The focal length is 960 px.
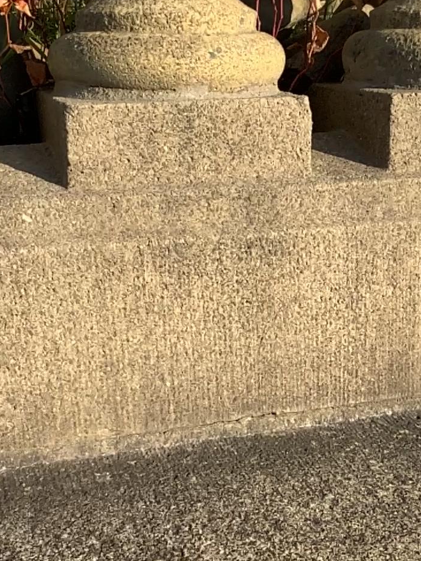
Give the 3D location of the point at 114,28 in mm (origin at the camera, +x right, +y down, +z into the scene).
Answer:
(-71, -186, 741)

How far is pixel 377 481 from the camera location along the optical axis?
2.31ft

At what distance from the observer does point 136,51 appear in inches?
28.6

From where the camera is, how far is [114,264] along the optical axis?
713 millimetres

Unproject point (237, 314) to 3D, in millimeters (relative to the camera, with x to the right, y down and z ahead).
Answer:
(20, 26, 749)

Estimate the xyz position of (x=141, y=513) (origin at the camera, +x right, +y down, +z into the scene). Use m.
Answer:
(-0.05, 0.16, 0.67)

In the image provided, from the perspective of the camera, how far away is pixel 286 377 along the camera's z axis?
774 mm

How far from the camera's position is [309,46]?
3.16 ft

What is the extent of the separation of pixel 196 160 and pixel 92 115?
0.27 feet

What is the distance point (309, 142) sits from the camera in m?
0.84

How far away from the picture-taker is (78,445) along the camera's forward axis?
2.43ft

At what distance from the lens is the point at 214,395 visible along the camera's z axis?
2.50ft

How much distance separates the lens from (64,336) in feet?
2.34
